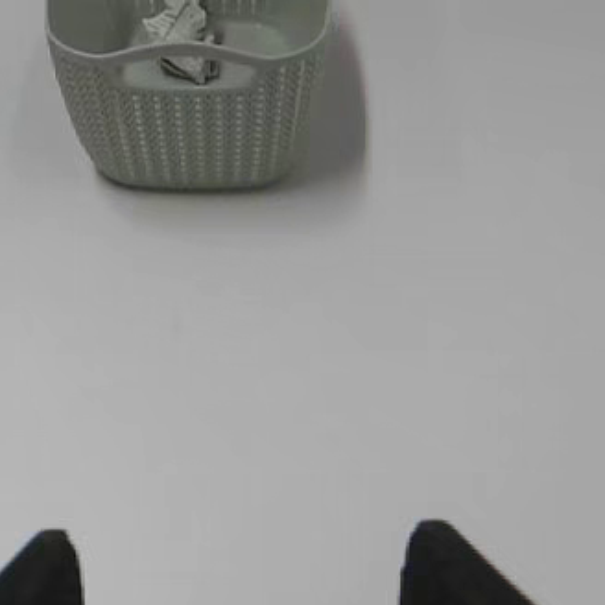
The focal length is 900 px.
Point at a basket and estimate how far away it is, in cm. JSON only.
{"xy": [154, 130], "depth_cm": 46.8}
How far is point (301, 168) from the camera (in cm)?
52.2
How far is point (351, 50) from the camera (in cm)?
59.1
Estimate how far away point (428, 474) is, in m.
0.397
